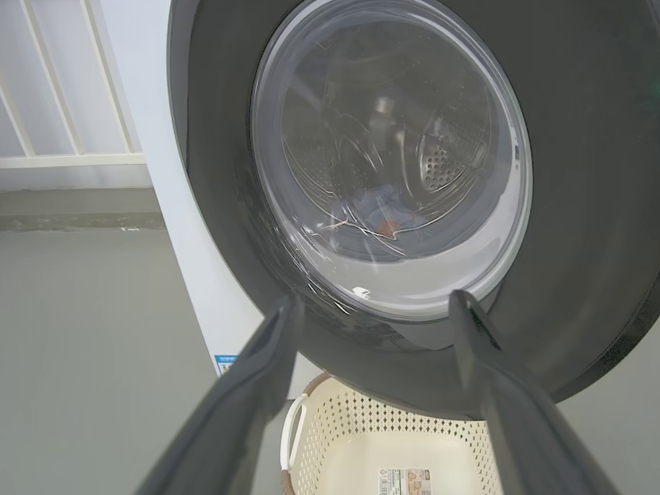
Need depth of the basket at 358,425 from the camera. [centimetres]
57.9 centimetres
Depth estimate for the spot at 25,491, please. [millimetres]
580 millimetres
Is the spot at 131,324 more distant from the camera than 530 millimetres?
yes
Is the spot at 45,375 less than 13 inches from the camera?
no
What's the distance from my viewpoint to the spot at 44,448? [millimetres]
641 millimetres
